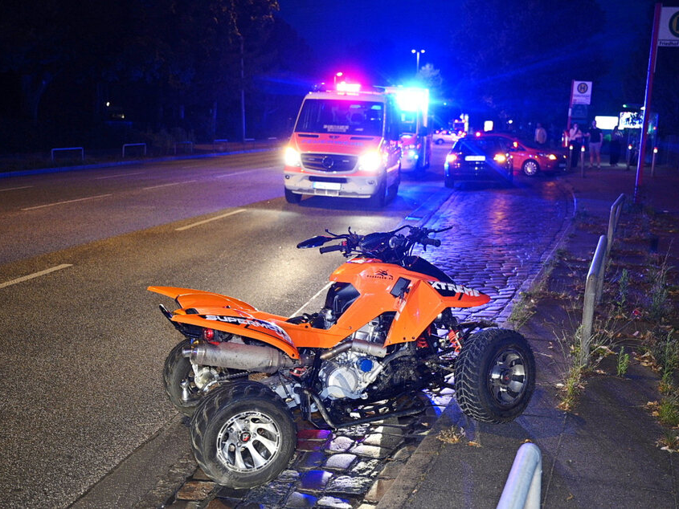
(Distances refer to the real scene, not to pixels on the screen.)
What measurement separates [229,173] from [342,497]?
2299 centimetres

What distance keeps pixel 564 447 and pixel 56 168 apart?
88.3ft

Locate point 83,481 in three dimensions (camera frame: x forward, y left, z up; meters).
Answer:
(4.08, 1.50, -1.33)

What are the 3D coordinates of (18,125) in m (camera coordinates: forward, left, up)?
(38.33, 17.76, 7.13)

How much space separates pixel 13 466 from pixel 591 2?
53.7 metres

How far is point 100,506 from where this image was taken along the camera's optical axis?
12.5 ft

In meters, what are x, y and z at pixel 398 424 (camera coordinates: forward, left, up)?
(4.94, -0.41, -1.20)

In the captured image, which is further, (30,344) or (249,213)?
(249,213)

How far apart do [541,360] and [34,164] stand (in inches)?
1017

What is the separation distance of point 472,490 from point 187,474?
1.70m

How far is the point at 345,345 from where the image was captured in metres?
4.36

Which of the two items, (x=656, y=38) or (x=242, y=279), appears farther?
(x=656, y=38)

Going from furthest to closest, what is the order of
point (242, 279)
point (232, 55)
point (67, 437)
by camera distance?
point (232, 55), point (242, 279), point (67, 437)

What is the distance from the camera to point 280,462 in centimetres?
393

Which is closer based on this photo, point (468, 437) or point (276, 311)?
point (468, 437)

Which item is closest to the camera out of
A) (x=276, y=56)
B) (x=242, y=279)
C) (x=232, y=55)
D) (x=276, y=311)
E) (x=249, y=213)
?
(x=276, y=311)

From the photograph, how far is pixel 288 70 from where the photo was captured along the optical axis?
77860 mm

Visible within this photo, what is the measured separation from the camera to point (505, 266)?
10.2 meters

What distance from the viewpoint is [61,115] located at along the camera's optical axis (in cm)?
4471

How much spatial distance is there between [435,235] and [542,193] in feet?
30.6

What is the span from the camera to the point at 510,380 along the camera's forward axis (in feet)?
15.5

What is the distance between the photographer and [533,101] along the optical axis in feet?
168

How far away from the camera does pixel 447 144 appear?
5983cm
